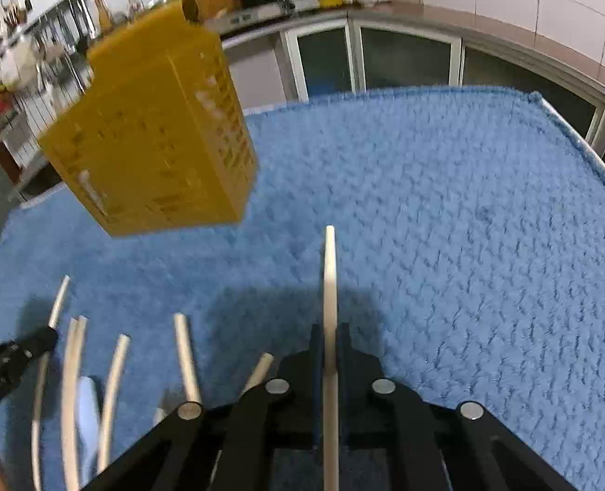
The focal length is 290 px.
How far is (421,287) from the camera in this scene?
15.1cm

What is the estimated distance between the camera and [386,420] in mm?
64

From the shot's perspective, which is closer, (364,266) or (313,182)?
(364,266)

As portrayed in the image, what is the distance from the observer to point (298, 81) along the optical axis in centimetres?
106.3

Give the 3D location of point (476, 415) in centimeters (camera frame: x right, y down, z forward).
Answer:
(4.4, 4.4, 5.4)

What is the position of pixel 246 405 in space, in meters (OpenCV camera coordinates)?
(-0.016, 0.043, 0.067)

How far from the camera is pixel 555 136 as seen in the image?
0.21m

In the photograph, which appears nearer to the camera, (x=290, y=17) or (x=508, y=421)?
(x=508, y=421)

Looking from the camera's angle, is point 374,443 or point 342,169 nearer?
point 374,443

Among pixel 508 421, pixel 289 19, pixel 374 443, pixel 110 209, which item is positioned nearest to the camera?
pixel 374 443

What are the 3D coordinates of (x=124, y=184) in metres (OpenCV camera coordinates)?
(-0.136, -0.047, 0.183)

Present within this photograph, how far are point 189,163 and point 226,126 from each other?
0.04 m

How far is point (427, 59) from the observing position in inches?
31.04

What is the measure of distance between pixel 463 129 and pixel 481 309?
0.636 feet

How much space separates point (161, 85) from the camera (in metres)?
0.12

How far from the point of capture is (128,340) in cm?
16.5

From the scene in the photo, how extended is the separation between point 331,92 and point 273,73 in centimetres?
29.7

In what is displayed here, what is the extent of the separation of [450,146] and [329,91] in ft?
3.74

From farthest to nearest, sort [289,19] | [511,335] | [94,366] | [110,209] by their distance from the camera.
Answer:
[289,19]
[110,209]
[94,366]
[511,335]

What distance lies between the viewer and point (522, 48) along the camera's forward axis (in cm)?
45.0

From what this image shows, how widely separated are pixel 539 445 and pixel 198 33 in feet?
1.10

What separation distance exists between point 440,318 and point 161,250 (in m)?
0.21

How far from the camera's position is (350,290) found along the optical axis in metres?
0.16
